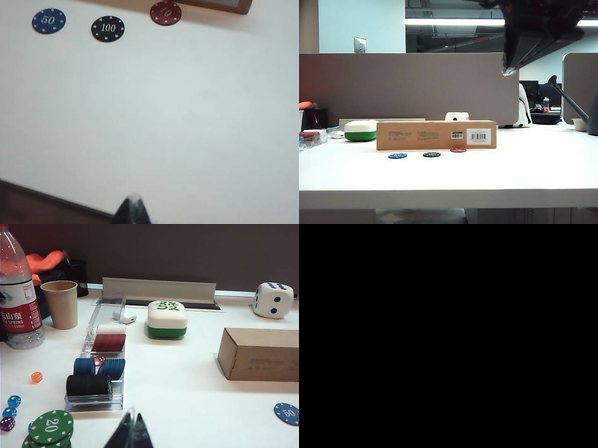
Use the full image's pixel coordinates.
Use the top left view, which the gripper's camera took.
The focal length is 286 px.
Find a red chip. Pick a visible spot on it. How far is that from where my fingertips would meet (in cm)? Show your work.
Where the fingertips would meet: at (132, 199), depth ~ 9.6 cm
Red chip: at (165, 11), depth ~ 34.9 cm
Forward = object depth - fingertip depth = 34.9 - 9.6 = 25.3 cm
Right of the fingertips ~ 1.6 cm
Down from the fingertips ~ -13.0 cm
Straight-line distance = sqrt(forward**2 + right**2 + down**2) = sqrt(25.3**2 + 1.6**2 + (-13.0)**2) = 28.5 cm
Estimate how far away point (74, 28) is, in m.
0.33
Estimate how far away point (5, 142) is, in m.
0.26
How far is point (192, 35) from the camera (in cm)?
33.2
